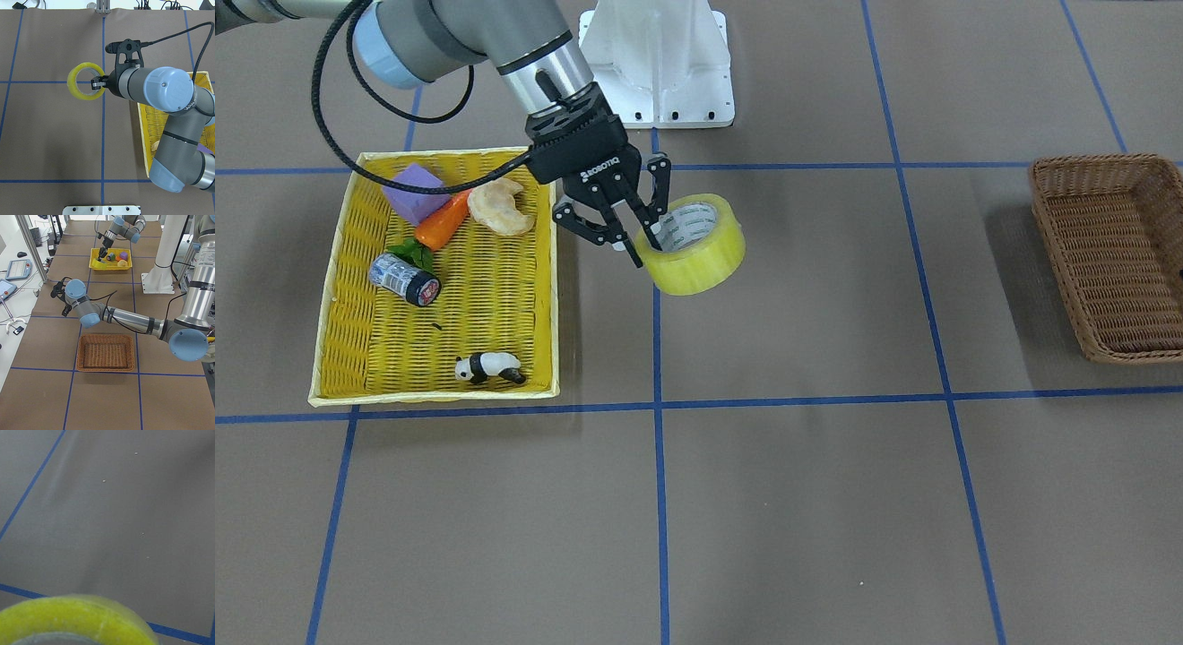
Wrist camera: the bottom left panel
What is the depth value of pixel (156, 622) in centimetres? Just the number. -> 40.1
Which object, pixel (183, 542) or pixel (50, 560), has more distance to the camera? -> pixel (50, 560)
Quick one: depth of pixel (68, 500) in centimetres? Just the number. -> 58.5
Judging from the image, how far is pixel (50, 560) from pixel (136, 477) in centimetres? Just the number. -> 20.3
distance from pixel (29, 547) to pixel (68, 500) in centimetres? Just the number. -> 10.9
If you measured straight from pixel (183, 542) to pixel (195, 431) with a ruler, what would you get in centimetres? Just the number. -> 23.5
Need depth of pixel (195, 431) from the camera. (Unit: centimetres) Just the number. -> 56.4
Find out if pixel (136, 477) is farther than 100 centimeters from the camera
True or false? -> False.
